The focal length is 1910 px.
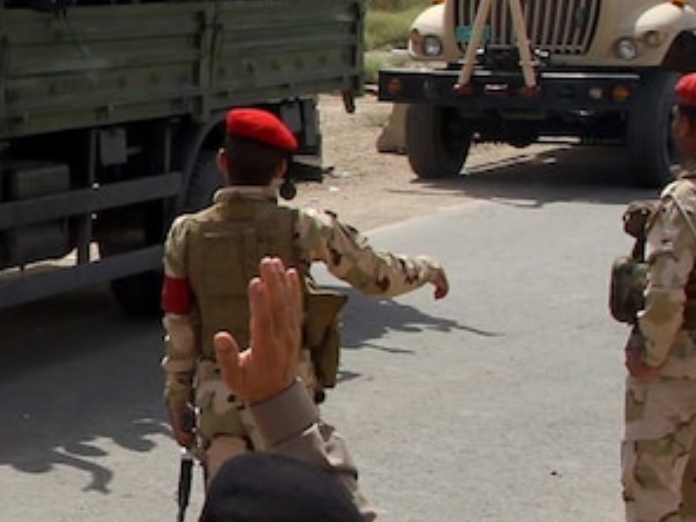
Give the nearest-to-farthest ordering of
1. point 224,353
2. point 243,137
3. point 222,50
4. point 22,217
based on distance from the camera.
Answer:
point 224,353
point 243,137
point 22,217
point 222,50

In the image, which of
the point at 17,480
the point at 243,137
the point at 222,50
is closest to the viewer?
the point at 243,137

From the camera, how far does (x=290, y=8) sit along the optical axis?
10.4 m

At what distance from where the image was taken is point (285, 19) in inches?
408

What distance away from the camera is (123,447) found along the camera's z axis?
7310 millimetres

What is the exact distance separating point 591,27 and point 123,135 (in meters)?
6.93

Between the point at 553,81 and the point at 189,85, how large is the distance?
619 centimetres

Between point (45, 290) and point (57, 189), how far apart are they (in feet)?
1.65

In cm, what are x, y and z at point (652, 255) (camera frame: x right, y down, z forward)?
(80, -2, 501)

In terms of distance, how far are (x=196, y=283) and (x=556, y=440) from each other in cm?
314

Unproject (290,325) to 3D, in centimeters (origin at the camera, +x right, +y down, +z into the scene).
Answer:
(-8, 9, 265)

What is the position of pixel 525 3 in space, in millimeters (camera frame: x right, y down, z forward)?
(1454, -2107, 15540)

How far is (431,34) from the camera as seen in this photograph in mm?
15821

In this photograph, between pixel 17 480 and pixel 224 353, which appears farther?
pixel 17 480

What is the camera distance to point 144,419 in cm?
776

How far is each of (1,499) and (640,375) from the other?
8.38 feet

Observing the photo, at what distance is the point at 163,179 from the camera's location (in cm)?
945

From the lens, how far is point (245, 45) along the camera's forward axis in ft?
32.8

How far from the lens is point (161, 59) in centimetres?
926

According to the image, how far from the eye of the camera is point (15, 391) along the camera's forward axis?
8.27 m

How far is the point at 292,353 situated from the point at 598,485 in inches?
176

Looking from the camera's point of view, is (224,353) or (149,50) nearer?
(224,353)

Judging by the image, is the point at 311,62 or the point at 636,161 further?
the point at 636,161
